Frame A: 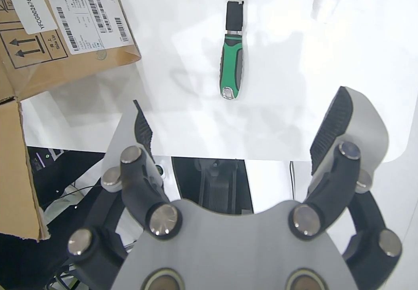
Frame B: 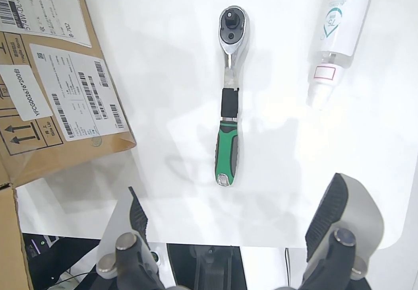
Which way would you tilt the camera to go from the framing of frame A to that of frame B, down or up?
Up.
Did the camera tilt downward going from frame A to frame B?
No.
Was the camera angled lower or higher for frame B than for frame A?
Higher.
